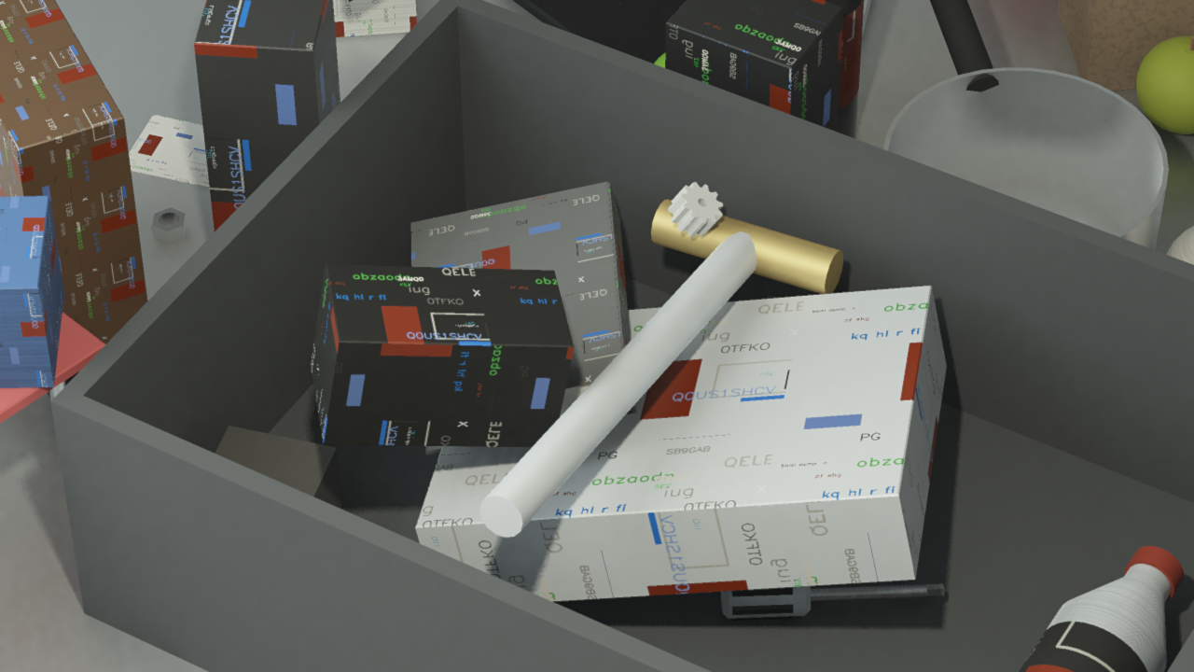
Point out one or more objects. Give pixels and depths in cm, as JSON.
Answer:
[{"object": "screwdriver", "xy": [803, 596], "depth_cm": 201.5}]

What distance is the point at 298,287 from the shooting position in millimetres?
2103

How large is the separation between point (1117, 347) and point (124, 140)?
57.1 centimetres

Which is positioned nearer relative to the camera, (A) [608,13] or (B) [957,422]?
(B) [957,422]

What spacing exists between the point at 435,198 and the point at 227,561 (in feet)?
1.22

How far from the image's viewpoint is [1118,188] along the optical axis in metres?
2.24

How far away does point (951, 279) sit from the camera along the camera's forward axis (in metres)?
2.08

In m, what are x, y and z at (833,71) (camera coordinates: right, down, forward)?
(0.143, -0.160, 2.187)

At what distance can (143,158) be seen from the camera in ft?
7.59

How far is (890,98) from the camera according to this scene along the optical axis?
7.721ft

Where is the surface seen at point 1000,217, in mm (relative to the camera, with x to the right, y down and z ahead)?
(226, -66, 2029)

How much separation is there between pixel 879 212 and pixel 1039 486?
186mm

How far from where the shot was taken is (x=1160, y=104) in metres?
2.29

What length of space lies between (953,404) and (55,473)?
53.0 centimetres

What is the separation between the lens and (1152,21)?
2.32 meters

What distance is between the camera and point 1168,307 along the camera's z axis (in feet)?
6.58

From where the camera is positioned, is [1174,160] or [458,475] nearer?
[458,475]

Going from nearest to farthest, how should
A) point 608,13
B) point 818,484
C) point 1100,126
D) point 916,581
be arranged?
point 818,484
point 916,581
point 1100,126
point 608,13
